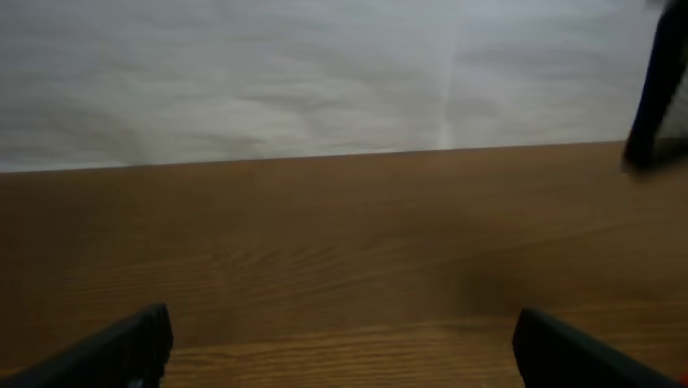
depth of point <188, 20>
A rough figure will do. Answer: 517 mm
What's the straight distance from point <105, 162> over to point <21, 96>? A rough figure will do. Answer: 144 mm
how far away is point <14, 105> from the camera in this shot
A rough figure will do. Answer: 541 mm
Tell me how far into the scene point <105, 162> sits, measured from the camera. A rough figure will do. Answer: 604 mm
